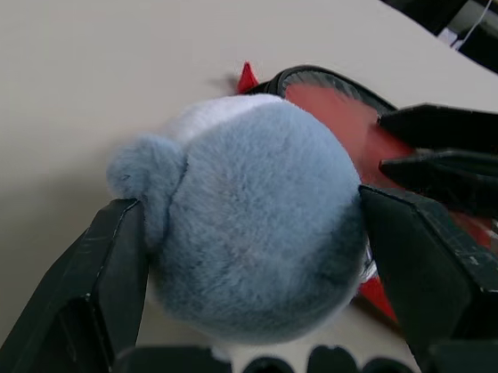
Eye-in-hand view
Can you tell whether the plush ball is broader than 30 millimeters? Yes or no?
yes
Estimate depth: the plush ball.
86 millimeters
